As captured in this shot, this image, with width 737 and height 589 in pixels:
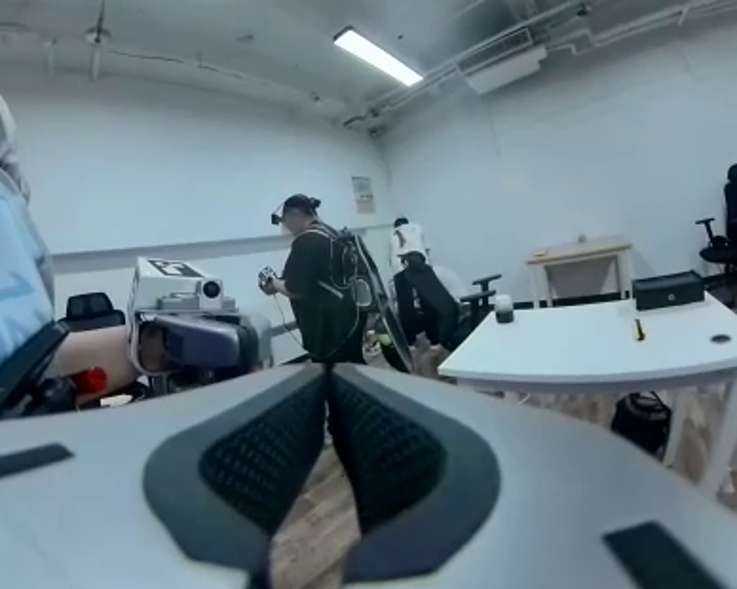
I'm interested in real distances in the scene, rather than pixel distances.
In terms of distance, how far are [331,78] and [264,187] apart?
159.3cm

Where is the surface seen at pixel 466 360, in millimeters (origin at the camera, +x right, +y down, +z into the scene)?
(307, 211, 917)

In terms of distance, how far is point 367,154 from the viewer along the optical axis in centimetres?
401.5

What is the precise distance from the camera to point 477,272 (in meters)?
3.94

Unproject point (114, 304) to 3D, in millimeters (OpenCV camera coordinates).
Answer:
(-1931, 188, 1748)

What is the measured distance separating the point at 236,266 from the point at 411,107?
3466mm

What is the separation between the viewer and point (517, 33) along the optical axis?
193.5 cm

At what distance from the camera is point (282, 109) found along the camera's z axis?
9.173 feet

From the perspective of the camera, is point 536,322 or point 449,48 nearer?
point 536,322

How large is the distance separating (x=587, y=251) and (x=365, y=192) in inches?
112.39

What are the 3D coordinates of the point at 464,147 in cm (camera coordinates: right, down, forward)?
(137.8, -194.8, 353.2)

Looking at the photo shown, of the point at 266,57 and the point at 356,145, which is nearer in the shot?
the point at 266,57

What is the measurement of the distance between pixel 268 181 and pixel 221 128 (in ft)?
2.47

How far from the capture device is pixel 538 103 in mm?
2798

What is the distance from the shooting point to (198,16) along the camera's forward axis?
132.1 centimetres

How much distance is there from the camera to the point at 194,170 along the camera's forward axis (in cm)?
212.0

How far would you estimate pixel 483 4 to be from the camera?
192.8cm

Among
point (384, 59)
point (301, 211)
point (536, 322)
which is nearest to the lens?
point (536, 322)

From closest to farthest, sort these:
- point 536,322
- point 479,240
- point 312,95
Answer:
1. point 536,322
2. point 312,95
3. point 479,240

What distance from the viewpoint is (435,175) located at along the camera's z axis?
153.25 inches

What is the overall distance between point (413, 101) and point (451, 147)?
972 mm

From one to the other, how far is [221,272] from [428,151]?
10.784 feet
